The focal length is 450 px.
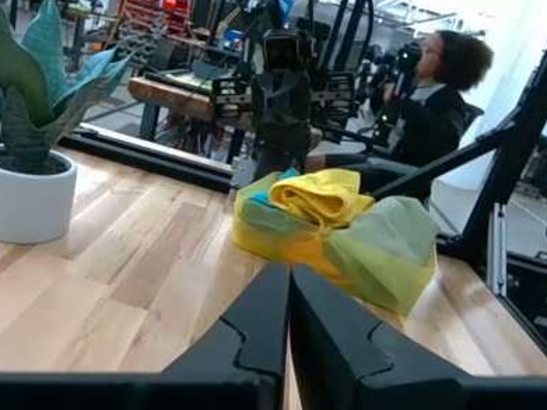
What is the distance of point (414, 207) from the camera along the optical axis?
622mm

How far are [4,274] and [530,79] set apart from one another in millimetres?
771

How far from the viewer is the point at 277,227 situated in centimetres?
56.9

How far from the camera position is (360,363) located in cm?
6.1

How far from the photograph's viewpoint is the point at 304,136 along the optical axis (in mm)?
650

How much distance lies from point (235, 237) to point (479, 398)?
566 mm

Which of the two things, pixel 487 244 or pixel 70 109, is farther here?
pixel 487 244

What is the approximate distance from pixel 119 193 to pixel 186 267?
21.1 cm

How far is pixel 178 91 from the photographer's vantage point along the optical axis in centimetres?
184.9

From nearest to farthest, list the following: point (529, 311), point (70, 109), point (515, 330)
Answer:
point (70, 109)
point (515, 330)
point (529, 311)

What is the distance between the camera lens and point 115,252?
49.1 centimetres

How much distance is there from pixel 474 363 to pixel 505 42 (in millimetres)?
4799

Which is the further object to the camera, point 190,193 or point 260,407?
point 190,193

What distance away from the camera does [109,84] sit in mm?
470

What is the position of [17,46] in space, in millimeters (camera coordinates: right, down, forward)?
(-230, -142, 394)

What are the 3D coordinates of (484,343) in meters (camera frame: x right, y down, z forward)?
(0.247, 0.162, 0.538)

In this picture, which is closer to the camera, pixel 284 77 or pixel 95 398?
pixel 95 398

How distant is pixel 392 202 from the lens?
24.66 inches

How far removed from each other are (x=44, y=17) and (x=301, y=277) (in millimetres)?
463

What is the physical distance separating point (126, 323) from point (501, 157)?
25.36 inches

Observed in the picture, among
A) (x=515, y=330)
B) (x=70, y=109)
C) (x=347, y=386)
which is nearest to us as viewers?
(x=347, y=386)

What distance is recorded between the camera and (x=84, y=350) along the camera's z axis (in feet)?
1.113

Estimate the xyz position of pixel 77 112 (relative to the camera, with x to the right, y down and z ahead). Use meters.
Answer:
(-0.201, -0.095, 0.457)
